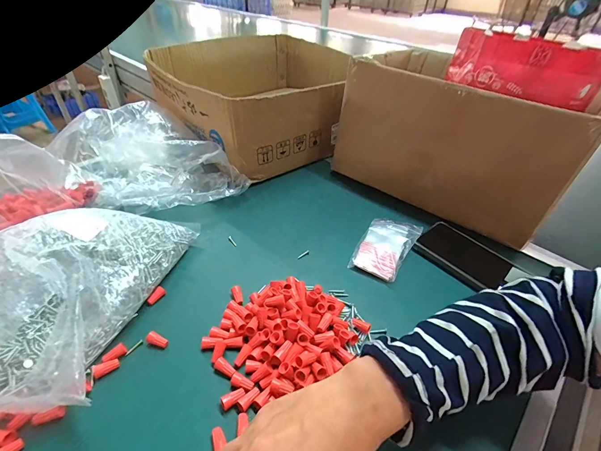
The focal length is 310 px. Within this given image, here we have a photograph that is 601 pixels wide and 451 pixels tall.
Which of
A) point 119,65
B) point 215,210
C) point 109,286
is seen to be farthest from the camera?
point 119,65

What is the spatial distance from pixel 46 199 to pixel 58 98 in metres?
2.063

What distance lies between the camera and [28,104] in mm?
2140

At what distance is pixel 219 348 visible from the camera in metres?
0.328

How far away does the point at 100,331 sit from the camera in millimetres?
332

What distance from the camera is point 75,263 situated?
0.321m

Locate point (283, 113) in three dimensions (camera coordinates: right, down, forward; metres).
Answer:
(-0.029, -0.189, 0.532)

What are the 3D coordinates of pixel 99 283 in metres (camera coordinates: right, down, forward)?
(-0.213, 0.062, 0.334)

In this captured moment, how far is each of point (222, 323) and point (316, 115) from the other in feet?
1.333

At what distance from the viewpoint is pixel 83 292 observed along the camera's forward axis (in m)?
0.302

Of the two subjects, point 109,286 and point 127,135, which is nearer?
point 109,286

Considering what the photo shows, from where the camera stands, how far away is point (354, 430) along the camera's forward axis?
0.683 ft

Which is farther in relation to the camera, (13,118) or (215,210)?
(13,118)

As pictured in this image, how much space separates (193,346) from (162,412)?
0.065 m

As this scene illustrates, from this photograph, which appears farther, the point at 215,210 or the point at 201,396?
the point at 215,210

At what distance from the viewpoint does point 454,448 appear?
0.276 meters

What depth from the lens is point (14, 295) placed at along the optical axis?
0.860 ft

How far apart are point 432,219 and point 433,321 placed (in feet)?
0.955

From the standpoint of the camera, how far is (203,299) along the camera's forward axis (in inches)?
15.45

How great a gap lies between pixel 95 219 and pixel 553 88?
63.3cm

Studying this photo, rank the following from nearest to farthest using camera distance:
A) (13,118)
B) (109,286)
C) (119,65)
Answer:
(109,286) < (119,65) < (13,118)

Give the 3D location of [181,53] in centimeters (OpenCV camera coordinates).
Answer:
(-27.9, -40.1, 73.6)

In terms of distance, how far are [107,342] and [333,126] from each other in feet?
1.673
